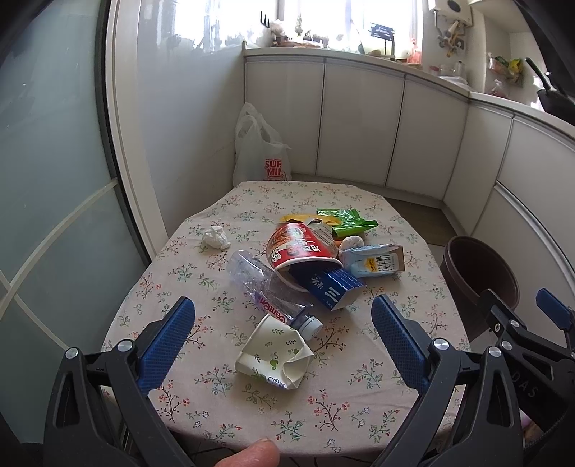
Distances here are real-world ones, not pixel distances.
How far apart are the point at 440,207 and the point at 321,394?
1.350m

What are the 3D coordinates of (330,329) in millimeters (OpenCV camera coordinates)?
(71, 138, 306)

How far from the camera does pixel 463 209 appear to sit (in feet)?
2.824

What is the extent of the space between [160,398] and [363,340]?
30.1 cm

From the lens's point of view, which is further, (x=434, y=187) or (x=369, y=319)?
(x=434, y=187)

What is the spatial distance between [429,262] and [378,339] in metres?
0.249

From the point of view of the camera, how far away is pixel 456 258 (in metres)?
0.476

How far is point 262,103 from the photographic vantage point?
3.218ft

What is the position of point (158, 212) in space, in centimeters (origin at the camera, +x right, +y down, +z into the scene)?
(-26.7, -5.5, 42.0)

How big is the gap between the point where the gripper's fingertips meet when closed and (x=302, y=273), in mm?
215

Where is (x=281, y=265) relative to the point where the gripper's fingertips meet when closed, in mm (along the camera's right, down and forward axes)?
(-2, 2, 158)

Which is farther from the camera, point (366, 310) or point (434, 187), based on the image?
point (434, 187)

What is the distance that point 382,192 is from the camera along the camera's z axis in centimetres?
116.5

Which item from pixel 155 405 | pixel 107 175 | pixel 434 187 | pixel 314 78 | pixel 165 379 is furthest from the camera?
pixel 434 187

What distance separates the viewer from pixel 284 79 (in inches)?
34.81

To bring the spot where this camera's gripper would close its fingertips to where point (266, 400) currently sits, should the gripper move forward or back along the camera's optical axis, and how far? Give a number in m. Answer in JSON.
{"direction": "forward", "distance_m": 0.091}

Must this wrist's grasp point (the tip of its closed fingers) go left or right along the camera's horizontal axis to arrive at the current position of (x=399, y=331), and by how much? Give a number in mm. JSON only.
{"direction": "right", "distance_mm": 50}

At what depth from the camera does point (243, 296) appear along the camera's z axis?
13.85 inches

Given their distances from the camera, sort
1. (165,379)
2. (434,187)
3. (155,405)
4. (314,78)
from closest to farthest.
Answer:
1. (155,405)
2. (165,379)
3. (314,78)
4. (434,187)

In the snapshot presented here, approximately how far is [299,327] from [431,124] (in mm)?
1175

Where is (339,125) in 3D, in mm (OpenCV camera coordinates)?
(284, -564, 984)

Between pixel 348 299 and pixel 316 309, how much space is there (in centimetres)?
5.6

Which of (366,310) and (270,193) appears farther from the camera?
(270,193)

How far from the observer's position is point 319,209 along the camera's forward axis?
0.557 m

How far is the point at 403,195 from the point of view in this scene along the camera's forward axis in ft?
3.763

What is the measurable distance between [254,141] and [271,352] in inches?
34.95

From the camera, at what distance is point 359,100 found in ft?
2.896
